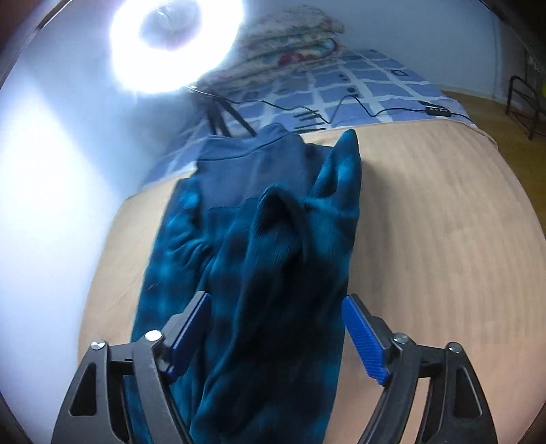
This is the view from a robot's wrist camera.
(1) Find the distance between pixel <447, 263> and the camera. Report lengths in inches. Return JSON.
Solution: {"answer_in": 7}
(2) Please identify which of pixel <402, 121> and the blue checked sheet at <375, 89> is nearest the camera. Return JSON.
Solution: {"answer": "pixel <402, 121>"}
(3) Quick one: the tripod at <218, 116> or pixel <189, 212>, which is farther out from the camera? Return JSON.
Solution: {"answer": "tripod at <218, 116>"}
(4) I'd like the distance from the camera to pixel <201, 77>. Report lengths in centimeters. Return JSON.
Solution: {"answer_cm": 70}
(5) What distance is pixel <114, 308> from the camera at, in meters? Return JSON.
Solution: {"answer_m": 0.32}
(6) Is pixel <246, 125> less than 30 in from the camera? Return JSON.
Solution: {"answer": true}
